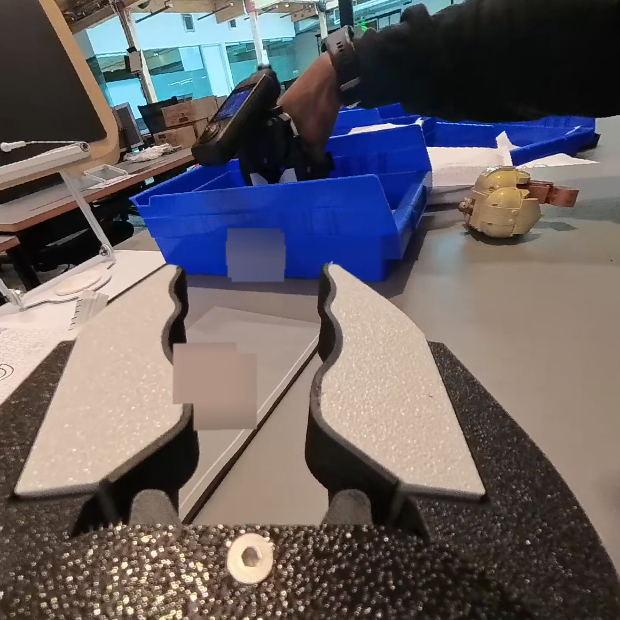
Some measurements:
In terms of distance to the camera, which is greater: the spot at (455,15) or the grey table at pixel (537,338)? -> spot at (455,15)
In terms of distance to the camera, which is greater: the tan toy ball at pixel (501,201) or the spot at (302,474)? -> tan toy ball at pixel (501,201)
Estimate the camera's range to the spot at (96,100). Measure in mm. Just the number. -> 484
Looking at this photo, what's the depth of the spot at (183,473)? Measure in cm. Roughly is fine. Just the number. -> 7
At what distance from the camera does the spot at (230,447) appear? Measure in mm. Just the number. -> 216
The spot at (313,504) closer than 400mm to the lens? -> yes
